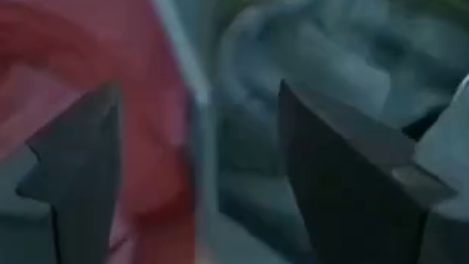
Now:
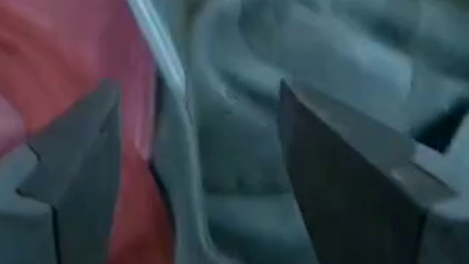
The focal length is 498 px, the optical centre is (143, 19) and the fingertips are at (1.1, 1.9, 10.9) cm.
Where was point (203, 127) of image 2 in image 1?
[223, 121]
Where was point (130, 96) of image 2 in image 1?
[169, 95]
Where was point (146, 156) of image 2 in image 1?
[179, 142]
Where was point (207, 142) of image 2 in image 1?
[226, 133]
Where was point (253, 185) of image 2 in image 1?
[263, 168]
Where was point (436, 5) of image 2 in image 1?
[430, 25]
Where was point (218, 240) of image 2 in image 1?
[230, 212]
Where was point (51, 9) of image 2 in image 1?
[107, 23]
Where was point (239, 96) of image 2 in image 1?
[255, 98]
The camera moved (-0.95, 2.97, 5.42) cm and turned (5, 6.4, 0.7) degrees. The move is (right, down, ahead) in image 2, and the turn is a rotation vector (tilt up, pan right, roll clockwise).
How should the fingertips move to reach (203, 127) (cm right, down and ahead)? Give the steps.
In image 1: (223, 121)
Lens distortion: small
Corrected for the turn = (223, 121) rotated by (-5, -6.4, -0.7) degrees = (169, 165)
Disparity in y = 165 - 127 = 38 px
Pixels from centre = 165 - 19 = 146 px
Depth = (focal length × move down - pixels from centre × move ahead) / disparity = (498 × 2.97 - 146 × 5.42) / 38 = (1479.06 - 791.32) / 38 = 687.74 / 38 = 18.1 cm
Right of the camera = (x - centre x) × depth / focal length = (203 - 143) × 18.1 / 498 = 2.2 cm
Down from the camera = (y - centre y) × depth / focal length = (127 - 19) × 18.1 / 498 = 3.9 cm
From the fingertips = (right, down, depth) - fingertips = (2.2, 3.9, 18.1) - (1.1, 1.9, 10.9) = (1.1, 2.0, 7.2) cm
Between the fingers? no
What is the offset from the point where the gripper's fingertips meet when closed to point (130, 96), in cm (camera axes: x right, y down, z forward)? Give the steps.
In image 1: (169, 95)
Lens distortion: small
Corrected for the turn = (169, 95) rotated by (-5, -6.4, -0.7) degrees = (114, 140)
Disparity in y = 140 - 96 = 44 px
Pixels from centre = 140 - 19 = 121 px
Depth = (focal length × move down - pixels from centre × move ahead) / disparity = (498 × 2.97 - 121 × 5.42) / 44 = (1479.06 - 655.82) / 44 = 823.24 / 44 = 18.7 cm
Right of the camera = (x - centre x) × depth / focal length = (130 - 143) × 18.7 / 498 = -0.5 cm
Down from the camera = (y - centre y) × depth / focal length = (96 - 19) × 18.7 / 498 = 2.9 cm
From the fingertips = (right, down, depth) - fingertips = (-0.5, 2.9, 18.7) - (1.1, 1.9, 10.9) = (-1.6, 1.0, 7.8) cm
Between the fingers? no
